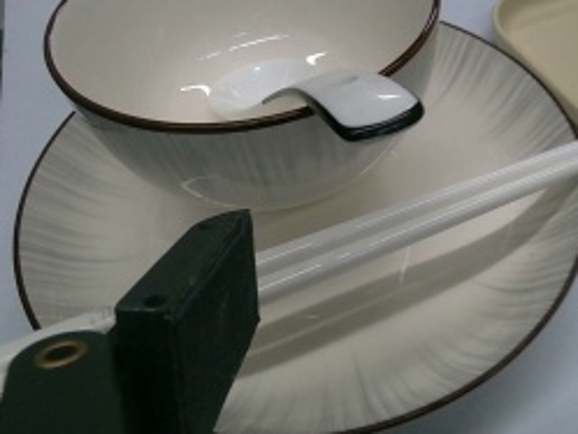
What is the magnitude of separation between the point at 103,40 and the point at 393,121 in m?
0.115

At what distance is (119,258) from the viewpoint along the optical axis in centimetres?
18.2

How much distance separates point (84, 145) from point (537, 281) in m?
0.161

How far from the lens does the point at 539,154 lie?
155 mm

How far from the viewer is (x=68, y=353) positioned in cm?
7.1

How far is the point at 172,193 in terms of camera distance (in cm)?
15.1

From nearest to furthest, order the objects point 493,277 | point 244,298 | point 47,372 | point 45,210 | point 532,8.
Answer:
point 47,372 < point 244,298 < point 493,277 < point 45,210 < point 532,8

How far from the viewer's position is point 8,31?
0.981 feet

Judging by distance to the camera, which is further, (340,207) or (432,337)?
(340,207)

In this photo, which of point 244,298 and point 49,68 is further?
point 49,68

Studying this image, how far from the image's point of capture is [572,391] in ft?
0.444

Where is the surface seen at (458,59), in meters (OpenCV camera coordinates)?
(0.070, -0.065, 0.199)

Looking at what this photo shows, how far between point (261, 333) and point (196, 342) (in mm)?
89

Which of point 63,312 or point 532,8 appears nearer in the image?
point 63,312

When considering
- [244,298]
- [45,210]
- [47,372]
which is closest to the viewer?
[47,372]

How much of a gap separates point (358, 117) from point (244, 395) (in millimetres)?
91

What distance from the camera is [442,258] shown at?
162 millimetres

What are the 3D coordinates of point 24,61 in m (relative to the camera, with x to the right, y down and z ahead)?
(-0.133, -0.080, 0.280)

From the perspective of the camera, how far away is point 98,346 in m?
0.069

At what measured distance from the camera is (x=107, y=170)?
0.647ft

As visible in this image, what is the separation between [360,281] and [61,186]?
0.352 ft

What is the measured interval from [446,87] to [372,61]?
0.134 ft

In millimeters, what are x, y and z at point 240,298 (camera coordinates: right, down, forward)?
(-8, 14, 89)
